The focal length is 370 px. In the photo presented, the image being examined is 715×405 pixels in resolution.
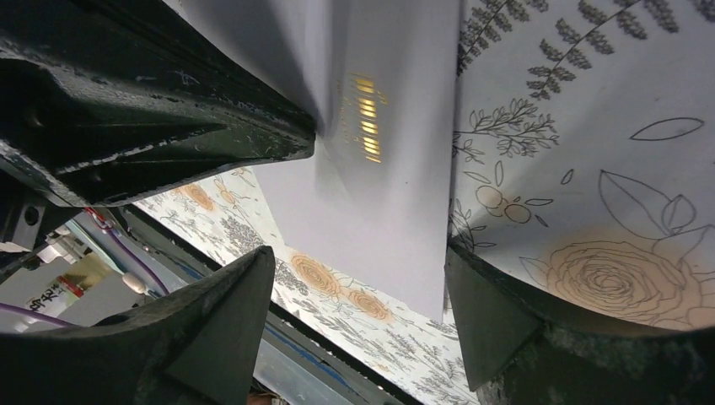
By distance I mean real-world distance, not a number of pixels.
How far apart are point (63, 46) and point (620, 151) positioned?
5.10 inches

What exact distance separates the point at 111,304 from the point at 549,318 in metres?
1.194

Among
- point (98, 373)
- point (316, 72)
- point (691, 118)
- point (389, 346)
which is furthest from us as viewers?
point (389, 346)

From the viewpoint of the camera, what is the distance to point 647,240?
0.100m

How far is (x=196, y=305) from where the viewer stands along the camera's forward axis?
0.084 m

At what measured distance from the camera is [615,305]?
0.400 feet

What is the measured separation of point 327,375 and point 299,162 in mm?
316

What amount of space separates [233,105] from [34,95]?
5.0 centimetres

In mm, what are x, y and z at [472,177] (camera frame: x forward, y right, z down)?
(119, 37, -10)

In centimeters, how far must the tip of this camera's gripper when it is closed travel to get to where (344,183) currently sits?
3.1

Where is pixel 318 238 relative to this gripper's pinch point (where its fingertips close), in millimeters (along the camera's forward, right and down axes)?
(57, -23, 0)

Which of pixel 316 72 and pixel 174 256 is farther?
pixel 174 256

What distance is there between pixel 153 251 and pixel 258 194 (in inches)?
13.89

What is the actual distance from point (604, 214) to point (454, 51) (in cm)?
6.2

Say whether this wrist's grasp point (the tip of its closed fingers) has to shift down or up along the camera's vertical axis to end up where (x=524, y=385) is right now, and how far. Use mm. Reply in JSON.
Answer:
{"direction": "down", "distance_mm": 19}

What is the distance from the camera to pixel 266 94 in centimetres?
12.1

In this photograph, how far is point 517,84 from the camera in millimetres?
92

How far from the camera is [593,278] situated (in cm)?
11.9

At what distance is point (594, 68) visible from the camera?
8.1 centimetres

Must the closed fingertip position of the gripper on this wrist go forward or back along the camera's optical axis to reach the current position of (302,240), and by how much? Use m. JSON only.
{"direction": "forward", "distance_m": 0.070}

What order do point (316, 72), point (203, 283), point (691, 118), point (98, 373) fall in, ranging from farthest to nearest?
point (316, 72), point (203, 283), point (691, 118), point (98, 373)

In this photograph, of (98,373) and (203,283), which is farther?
(203,283)

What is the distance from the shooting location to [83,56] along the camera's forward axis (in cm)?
8.0

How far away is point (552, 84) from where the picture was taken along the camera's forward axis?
0.287 ft

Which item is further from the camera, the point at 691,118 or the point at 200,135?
the point at 200,135

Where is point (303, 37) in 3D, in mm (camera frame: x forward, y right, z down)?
(119, -19, -55)

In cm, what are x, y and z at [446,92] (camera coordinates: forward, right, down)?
(10.4, 2.4, -3.3)
